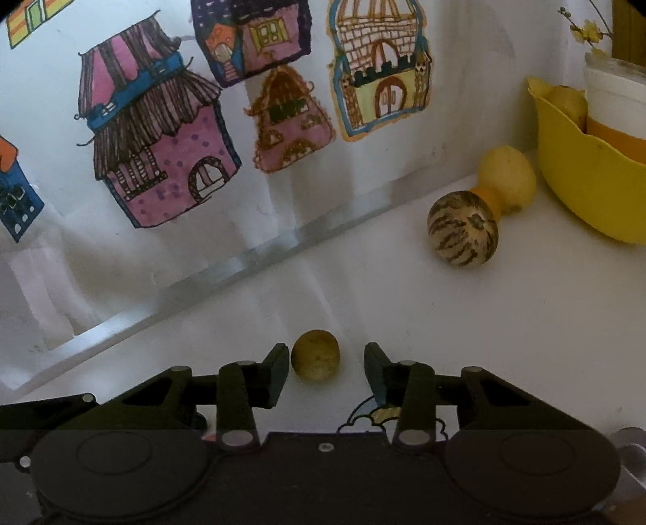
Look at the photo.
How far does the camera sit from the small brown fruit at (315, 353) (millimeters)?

152 mm

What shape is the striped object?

round

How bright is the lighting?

rather dim

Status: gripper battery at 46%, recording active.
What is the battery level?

46%

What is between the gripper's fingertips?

a small brownish-yellow round object

